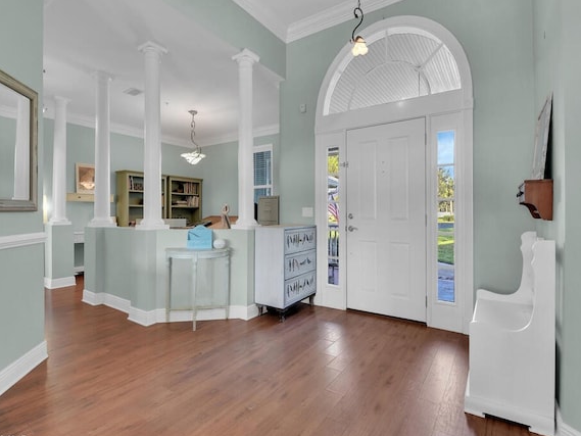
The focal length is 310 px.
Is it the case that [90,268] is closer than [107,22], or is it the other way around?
[107,22]

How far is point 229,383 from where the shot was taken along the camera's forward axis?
2.12 metres

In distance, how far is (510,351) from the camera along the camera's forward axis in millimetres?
1814

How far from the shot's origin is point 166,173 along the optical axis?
7743 mm

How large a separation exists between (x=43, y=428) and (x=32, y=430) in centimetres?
5

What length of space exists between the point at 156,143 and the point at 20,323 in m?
1.93

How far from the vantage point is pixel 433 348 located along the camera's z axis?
2.72 m

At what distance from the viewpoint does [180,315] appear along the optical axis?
327 cm

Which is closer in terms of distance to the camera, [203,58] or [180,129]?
[203,58]

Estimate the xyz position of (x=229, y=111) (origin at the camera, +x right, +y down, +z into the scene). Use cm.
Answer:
(-122, -210, 607)

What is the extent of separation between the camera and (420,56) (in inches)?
131

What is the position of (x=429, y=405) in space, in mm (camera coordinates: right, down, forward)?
(824, 1119, 1935)

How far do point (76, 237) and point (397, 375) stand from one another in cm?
604

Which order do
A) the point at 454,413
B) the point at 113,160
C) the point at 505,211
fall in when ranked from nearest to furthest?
the point at 454,413 < the point at 505,211 < the point at 113,160

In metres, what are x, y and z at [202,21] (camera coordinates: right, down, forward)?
(-0.84, -1.88, 2.91)

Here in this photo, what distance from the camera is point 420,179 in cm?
324

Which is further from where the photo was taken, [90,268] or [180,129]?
[180,129]

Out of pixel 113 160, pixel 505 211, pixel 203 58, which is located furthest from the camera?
pixel 113 160

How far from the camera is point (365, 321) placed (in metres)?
3.38

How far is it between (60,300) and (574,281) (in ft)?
16.8

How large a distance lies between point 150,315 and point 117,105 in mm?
4048

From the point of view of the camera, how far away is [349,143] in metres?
3.64

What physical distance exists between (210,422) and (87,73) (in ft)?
14.3
